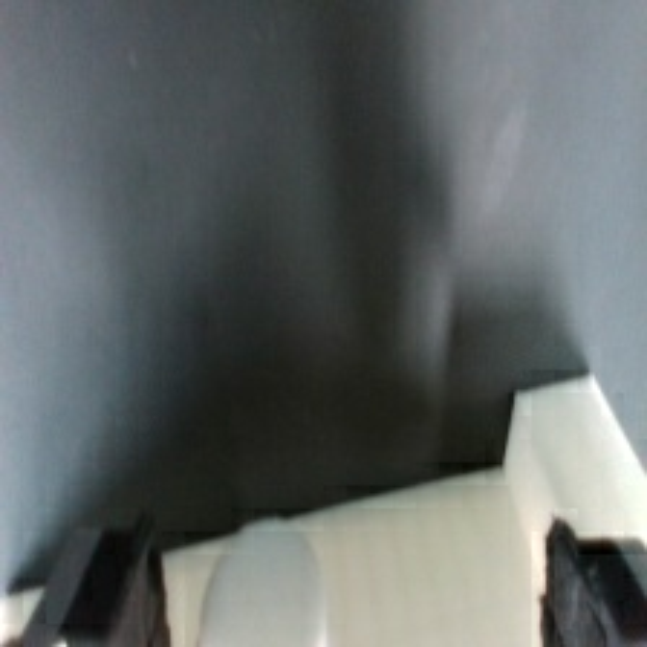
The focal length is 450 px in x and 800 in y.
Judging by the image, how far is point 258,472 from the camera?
0.10 meters

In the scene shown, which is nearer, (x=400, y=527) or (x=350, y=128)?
(x=350, y=128)

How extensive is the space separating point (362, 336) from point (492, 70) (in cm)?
3.8

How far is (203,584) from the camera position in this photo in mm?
104

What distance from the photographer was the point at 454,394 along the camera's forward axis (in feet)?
0.35

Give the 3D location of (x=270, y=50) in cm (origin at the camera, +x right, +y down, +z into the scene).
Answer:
(-0.9, -2.4, 7.2)

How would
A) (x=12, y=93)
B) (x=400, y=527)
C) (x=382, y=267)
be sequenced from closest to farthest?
(x=12, y=93) < (x=382, y=267) < (x=400, y=527)

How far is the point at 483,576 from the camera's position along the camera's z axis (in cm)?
10.4

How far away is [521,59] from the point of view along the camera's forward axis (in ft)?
0.26

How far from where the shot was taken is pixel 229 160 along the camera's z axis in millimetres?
77

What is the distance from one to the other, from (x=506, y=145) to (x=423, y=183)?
0.053ft

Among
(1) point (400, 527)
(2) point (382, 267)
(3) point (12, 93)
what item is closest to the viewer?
(3) point (12, 93)

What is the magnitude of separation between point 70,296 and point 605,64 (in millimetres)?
99

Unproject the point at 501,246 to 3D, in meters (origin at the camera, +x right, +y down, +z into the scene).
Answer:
(0.036, -0.008, 0.094)

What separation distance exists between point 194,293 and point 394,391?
0.148 feet

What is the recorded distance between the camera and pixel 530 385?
110mm

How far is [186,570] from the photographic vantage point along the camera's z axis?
106 mm

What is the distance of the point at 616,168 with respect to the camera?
92 millimetres

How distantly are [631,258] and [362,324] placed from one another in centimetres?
6.1

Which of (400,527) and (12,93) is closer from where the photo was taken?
(12,93)

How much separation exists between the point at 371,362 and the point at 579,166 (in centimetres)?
4.7

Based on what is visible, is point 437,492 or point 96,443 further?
point 437,492

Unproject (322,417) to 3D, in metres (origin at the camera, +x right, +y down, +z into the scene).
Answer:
(-0.001, 0.012, 0.102)
